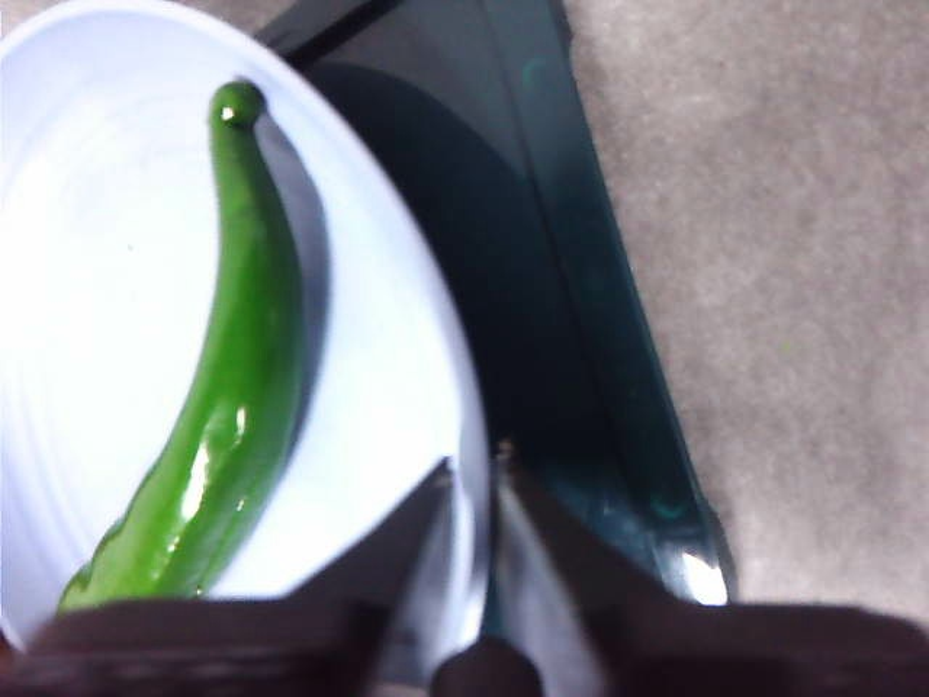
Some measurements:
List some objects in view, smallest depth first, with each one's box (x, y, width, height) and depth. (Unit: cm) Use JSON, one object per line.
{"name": "dark green plastic tray", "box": [258, 0, 474, 601], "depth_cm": 13.7}
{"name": "green chili pepper", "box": [60, 81, 246, 530], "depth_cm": 14.6}

